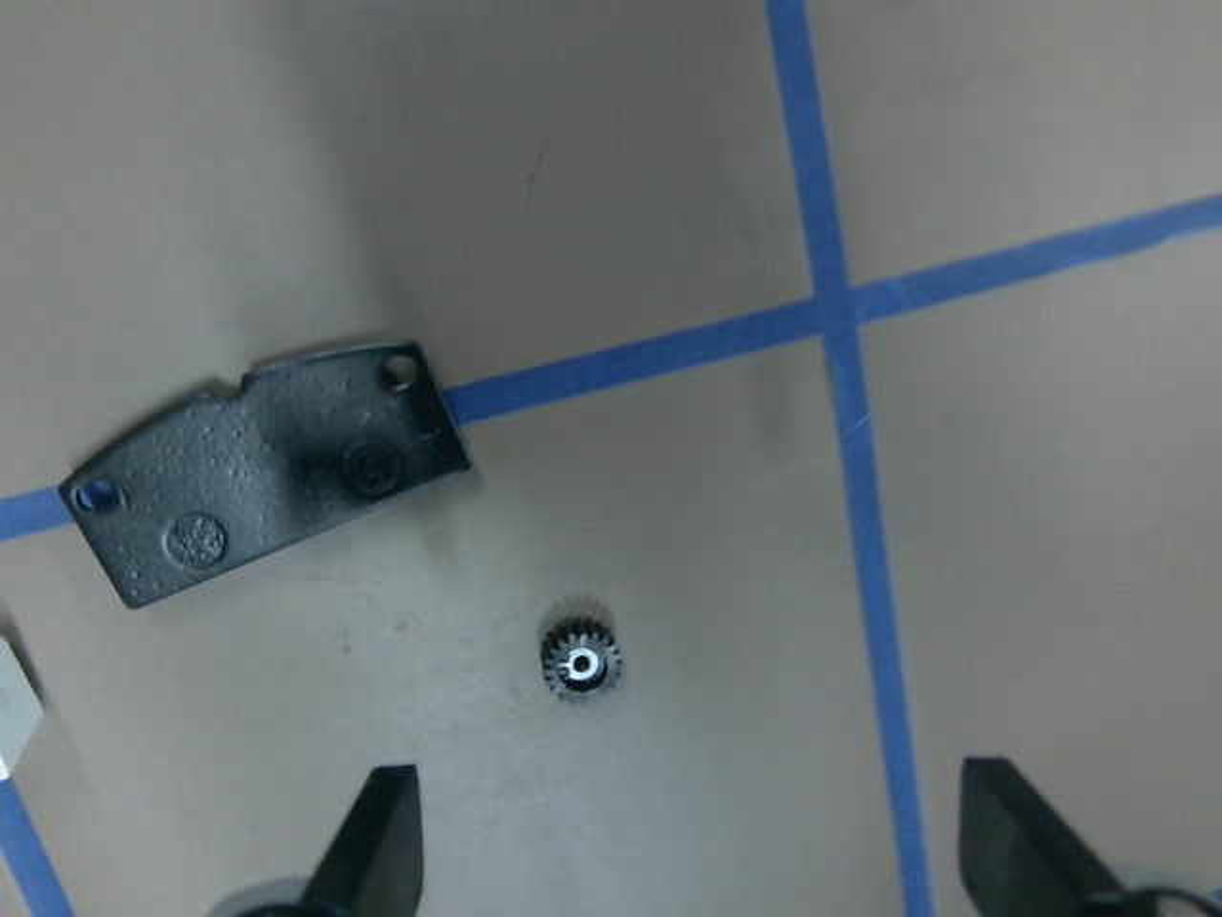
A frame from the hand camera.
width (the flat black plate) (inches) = 1.6
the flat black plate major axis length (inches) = 3.6
